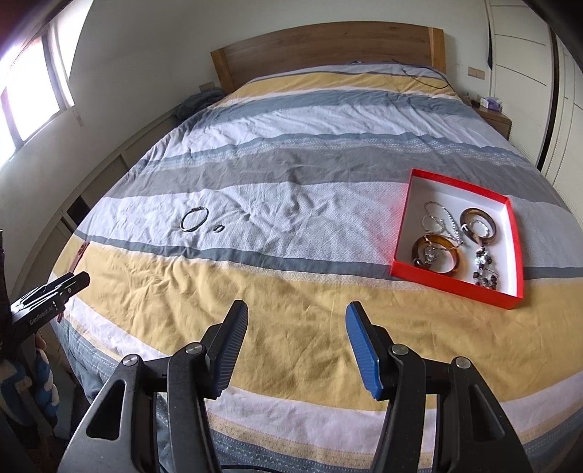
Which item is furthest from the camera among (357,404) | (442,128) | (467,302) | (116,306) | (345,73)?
(345,73)

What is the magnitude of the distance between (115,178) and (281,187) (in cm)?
153.0

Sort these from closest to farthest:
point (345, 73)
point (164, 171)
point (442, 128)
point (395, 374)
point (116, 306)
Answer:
point (395, 374)
point (116, 306)
point (442, 128)
point (164, 171)
point (345, 73)

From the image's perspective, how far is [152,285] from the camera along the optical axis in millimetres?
341

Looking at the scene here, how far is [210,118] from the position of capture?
3.587 feet

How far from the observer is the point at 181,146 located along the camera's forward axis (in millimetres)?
836

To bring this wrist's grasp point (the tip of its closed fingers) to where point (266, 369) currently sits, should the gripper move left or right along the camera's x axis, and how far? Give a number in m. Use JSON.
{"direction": "left", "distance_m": 0.036}

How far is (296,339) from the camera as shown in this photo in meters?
0.249

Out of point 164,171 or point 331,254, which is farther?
point 164,171

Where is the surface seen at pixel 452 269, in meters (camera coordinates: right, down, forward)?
(0.214, 0.030, 0.256)

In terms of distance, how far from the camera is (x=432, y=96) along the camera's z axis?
0.845 metres

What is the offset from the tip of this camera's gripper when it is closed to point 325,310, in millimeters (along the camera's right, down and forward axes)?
(34, 40, 140)

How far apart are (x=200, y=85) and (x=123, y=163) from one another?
1043 millimetres

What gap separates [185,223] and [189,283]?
16.6cm

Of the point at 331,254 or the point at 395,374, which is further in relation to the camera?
the point at 331,254

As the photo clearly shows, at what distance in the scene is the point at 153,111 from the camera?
1338mm

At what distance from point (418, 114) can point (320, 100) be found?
17.76 inches

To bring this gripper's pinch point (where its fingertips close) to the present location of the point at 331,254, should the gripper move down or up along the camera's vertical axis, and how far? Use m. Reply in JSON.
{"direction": "up", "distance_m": 0.028}

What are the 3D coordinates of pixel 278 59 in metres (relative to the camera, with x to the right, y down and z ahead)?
(-0.138, -1.463, 1.276)

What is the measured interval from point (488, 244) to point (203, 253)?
48.2cm

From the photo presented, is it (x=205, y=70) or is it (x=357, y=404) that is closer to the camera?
(x=357, y=404)

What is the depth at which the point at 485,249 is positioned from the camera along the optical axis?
26.2 cm

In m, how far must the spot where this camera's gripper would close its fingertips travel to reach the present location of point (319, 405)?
0.149

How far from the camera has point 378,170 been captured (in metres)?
0.424

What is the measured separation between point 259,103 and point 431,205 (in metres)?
1.113

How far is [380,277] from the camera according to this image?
28.2cm

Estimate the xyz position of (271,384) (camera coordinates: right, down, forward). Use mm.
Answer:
(-29, 154, 221)
